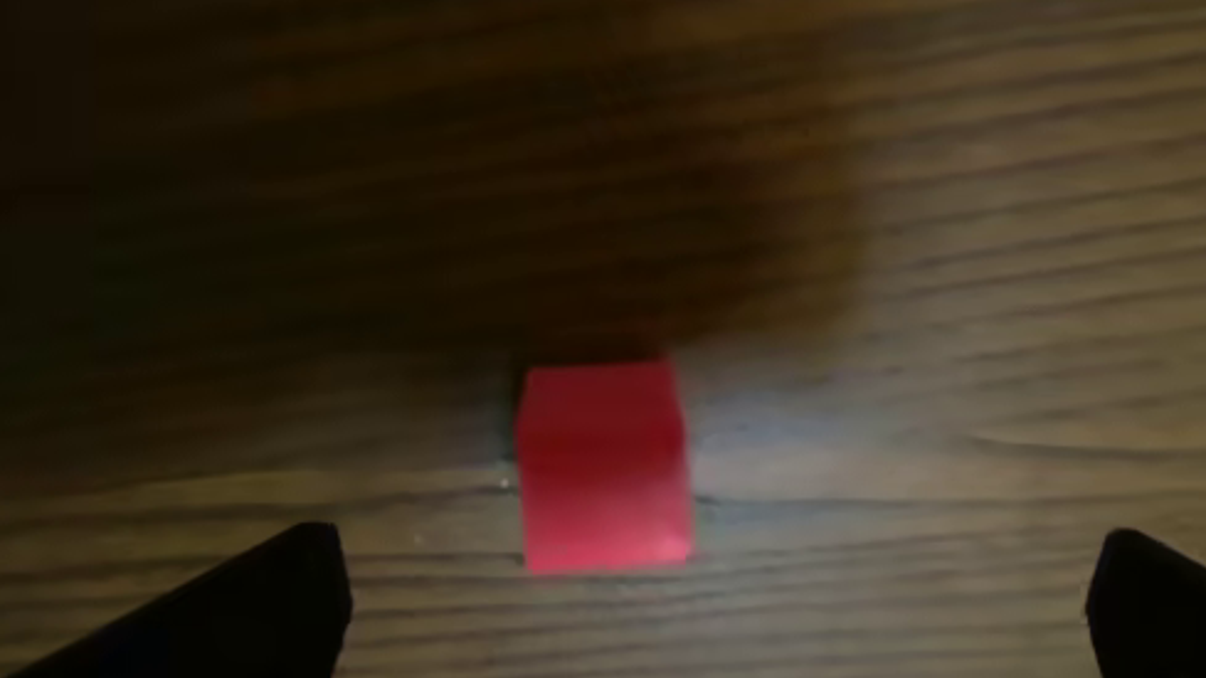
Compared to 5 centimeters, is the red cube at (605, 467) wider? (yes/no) no
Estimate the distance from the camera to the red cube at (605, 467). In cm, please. 12.1
